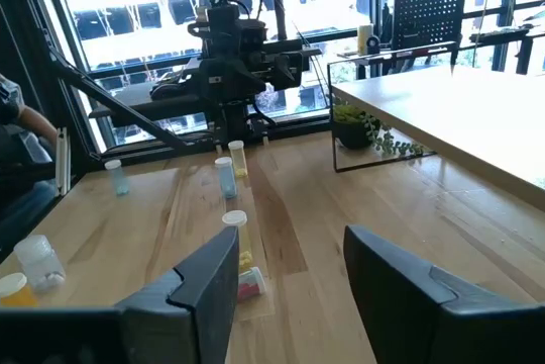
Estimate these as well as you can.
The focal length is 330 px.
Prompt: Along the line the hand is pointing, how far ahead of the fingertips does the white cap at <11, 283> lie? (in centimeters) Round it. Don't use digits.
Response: Fifteen centimetres.

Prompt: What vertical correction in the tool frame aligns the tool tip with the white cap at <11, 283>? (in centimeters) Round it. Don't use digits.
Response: Fourteen centimetres down.

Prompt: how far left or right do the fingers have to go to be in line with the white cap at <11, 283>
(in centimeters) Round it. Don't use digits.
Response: Twenty-five centimetres to the left.

